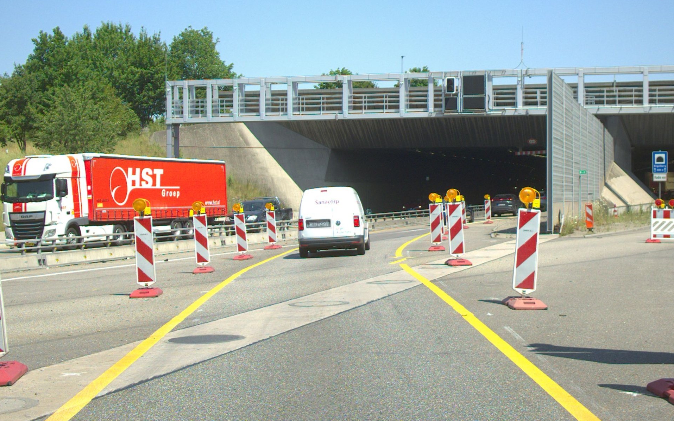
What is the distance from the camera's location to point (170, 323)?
1404 cm

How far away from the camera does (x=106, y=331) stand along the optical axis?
13.3 m

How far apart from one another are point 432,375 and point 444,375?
0.47ft

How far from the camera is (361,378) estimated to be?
9.58 meters

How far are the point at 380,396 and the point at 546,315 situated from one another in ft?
20.4

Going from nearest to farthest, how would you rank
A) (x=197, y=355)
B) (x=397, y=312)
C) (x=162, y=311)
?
(x=197, y=355)
(x=397, y=312)
(x=162, y=311)

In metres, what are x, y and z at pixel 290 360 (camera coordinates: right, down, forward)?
(-0.41, 1.30, 10.52)

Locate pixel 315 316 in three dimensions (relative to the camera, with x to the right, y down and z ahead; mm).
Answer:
(-258, 1233, 14180)

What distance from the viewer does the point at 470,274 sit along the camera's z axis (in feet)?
68.2

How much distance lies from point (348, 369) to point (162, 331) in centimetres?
339

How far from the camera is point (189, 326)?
13555 mm

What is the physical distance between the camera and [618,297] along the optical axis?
663 inches

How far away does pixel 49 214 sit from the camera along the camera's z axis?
49385 millimetres

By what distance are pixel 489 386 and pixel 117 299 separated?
10.2m

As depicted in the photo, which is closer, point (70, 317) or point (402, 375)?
point (402, 375)

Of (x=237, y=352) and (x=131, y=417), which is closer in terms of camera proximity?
(x=131, y=417)

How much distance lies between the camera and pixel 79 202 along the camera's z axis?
49.1 meters

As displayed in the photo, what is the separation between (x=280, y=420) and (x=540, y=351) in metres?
4.11

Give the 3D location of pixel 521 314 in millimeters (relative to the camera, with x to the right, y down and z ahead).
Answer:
(2226, 1250, 14543)

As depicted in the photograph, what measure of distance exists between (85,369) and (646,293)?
392 inches

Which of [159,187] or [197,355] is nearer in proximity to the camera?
[197,355]

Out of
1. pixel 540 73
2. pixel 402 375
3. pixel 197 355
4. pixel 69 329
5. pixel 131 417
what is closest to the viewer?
pixel 131 417

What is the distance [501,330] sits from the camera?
42.0ft
